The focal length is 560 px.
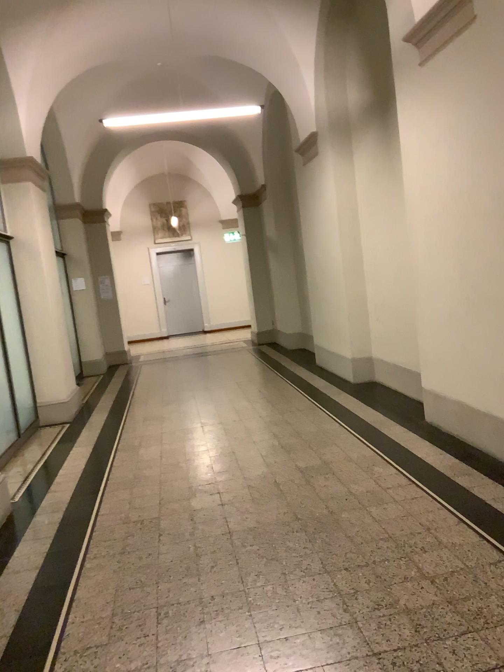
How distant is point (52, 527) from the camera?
3490mm

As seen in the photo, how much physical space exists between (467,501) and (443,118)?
8.29ft

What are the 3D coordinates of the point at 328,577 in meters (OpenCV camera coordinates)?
(0.36, 1.15, 2.58)

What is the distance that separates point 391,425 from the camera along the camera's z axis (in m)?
4.73

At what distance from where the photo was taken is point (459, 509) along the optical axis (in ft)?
10.1

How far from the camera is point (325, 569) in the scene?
2.64m

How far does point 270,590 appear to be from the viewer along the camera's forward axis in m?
2.54

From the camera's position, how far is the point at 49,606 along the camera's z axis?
2.62 metres

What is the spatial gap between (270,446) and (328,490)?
1.10 metres

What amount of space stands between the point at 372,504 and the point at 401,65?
11.0 feet

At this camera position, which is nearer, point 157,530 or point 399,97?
point 157,530

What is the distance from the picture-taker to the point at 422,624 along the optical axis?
7.13 ft

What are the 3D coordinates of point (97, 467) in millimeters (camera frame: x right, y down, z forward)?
(-1243, 1121, 4523)

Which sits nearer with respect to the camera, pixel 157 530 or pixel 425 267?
pixel 157 530

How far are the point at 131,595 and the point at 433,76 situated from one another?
12.4ft

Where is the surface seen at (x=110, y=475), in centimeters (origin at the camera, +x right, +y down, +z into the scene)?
(-108, 113, 432)

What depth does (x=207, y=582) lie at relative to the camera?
2.66 m

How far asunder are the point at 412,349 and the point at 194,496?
7.73ft

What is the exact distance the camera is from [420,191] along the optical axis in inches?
173

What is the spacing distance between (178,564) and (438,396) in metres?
2.55
